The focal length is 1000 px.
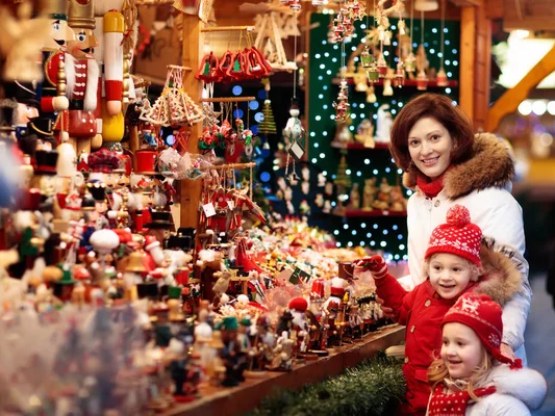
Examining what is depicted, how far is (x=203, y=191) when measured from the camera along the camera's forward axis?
4.61m

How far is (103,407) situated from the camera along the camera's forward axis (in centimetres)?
269

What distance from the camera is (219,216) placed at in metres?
4.64

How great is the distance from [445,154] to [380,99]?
4.34 meters

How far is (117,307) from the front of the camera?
9.59 feet

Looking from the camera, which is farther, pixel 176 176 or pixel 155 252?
pixel 176 176

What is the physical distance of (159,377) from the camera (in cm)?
293

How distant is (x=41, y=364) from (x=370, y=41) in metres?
5.85

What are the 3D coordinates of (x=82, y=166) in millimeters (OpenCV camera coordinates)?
(-737, -156, 3782)

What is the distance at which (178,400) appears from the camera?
119 inches

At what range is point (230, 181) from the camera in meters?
4.84

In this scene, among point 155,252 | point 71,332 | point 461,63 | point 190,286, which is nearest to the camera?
point 71,332

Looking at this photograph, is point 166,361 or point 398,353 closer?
point 166,361

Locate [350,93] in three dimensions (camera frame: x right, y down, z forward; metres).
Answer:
(0.62, -0.97, 8.45)

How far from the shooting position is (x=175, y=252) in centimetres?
370

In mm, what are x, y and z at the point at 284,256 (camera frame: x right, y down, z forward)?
(39, 261, 5394)

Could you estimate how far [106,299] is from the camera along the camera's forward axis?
10.0 feet

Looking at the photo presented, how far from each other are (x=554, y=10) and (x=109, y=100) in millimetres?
5707

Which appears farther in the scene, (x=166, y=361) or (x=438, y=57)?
(x=438, y=57)

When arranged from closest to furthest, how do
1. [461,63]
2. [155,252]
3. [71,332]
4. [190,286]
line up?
[71,332]
[155,252]
[190,286]
[461,63]

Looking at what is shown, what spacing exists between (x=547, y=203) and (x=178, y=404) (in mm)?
8316

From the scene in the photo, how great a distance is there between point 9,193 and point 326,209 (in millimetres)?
6100

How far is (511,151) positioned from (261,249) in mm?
1484
